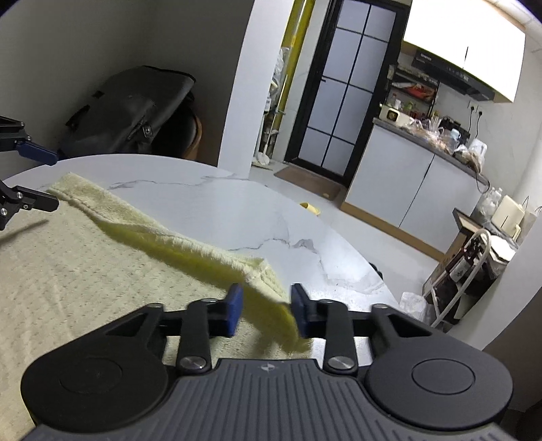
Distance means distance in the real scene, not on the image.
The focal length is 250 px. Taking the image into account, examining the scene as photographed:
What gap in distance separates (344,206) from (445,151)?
91.1 cm

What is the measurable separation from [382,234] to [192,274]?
1866mm

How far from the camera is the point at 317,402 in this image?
0.043m

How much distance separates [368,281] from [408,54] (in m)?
2.234

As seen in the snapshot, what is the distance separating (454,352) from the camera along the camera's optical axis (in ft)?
0.164

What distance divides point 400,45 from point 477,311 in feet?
6.199

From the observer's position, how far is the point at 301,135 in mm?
2332

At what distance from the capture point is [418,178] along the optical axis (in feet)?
4.992

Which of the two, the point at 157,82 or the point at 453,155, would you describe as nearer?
the point at 157,82

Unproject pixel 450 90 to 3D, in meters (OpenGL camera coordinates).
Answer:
(1.531, 1.180, -1.444)

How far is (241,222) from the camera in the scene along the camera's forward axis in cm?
26.4

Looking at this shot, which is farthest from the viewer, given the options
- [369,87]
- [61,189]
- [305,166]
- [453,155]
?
[305,166]

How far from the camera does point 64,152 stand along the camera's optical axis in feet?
1.751

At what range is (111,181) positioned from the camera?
267mm

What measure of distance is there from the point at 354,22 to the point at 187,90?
2.060m

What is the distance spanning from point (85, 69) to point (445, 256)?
6.374 feet

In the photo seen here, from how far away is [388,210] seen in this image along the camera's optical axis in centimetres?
174.3

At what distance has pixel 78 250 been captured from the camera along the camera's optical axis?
165 mm

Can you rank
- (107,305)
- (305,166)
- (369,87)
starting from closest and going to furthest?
(107,305) → (369,87) → (305,166)

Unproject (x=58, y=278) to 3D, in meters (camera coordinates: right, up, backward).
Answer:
(-0.157, -0.036, -0.136)

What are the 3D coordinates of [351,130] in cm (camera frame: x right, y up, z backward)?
(76.4, 92.0, -210.3)

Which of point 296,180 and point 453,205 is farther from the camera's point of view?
point 296,180

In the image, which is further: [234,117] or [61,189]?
[234,117]
